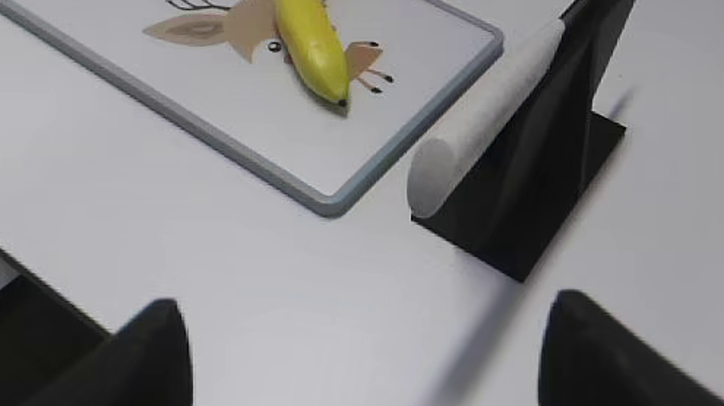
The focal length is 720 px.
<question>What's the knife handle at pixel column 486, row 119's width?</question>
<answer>About 0.022 m</answer>
